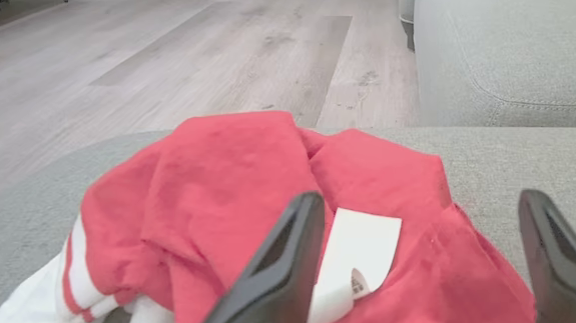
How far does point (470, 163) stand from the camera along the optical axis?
0.307 m

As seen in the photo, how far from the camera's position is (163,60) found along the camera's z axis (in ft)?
6.037

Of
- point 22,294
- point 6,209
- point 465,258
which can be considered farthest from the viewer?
point 6,209

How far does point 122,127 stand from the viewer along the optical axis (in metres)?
1.354

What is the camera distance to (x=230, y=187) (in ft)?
0.682

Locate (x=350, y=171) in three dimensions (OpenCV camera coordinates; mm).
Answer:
(25, 4, 200)

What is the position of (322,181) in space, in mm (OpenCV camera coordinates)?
(14, 8, 206)

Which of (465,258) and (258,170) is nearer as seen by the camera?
(465,258)

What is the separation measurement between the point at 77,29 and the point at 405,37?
53.49 inches

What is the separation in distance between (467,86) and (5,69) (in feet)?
5.662

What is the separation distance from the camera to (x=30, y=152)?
128.5 cm

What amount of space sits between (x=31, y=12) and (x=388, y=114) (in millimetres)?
2063

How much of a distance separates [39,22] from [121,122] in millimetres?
1348

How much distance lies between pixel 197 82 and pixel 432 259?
4.968 ft

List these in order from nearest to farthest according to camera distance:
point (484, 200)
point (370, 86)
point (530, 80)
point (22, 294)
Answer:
1. point (22, 294)
2. point (484, 200)
3. point (530, 80)
4. point (370, 86)

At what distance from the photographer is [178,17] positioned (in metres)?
2.403

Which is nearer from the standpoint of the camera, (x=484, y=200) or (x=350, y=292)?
(x=350, y=292)

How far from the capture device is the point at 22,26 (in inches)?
94.75

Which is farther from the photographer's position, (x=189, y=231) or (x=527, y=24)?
(x=527, y=24)

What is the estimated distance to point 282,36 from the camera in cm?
201.9

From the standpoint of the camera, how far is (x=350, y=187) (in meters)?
0.196

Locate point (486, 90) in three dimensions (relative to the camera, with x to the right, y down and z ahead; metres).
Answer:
(0.231, -0.085, 0.545)

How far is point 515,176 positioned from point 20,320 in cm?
25.3
